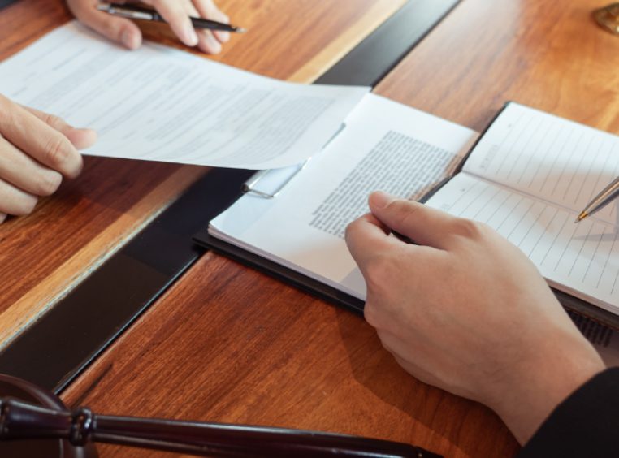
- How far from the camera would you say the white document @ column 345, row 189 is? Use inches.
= 31.2
